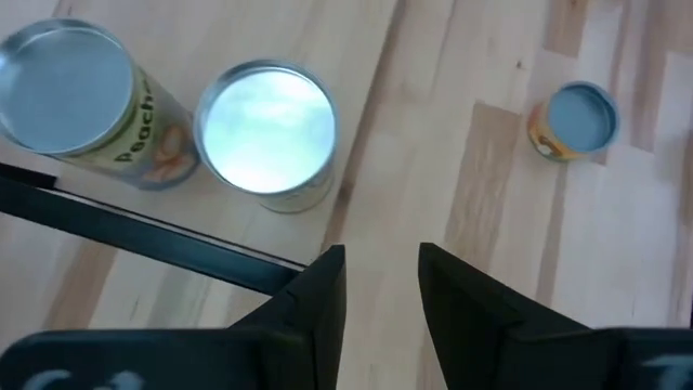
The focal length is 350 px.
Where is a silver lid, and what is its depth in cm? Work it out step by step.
Pixel: (265, 118)
Opposite edges: (196, 127), (336, 127)
Apparent span = 336 - 196 = 140 px
True span ~ 6.6 cm
Distance = focal length * true span / apparent span = 350 * 6.6 / 140 = 16.5 cm
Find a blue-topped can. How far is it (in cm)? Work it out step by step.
Pixel: (574, 122)
Opposite edges: (558, 91), (589, 154)
Apparent span = sqrt((589 - 558)**2 + (154 - 91)**2) = 70 px
True span ~ 6.0 cm
Distance = focal length * true span / apparent span = 350 * 6.0 / 70 = 30.0 cm
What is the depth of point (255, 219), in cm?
25.5
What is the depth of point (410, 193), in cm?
31.2
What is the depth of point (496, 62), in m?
0.34
